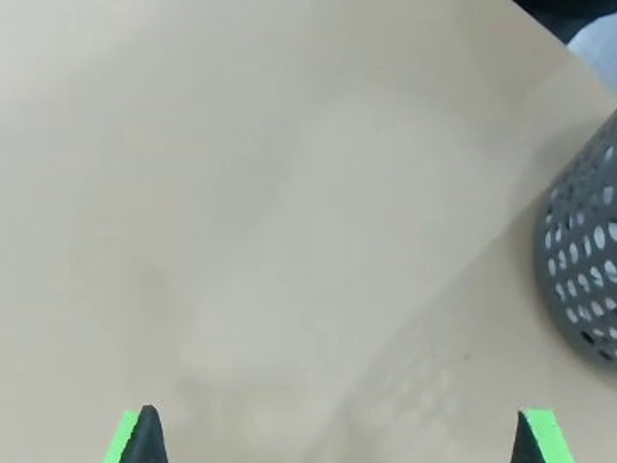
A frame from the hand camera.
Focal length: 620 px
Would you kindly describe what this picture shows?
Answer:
A plain, light beige surface with part of a dark grey perforated basket-like container at the right edge, and two gripper fingertips with bright green parts at the bottom.
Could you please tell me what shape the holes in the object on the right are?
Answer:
Round or oval
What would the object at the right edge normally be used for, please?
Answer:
Holding or storing things
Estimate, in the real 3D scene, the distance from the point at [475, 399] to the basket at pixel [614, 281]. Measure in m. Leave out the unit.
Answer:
0.150
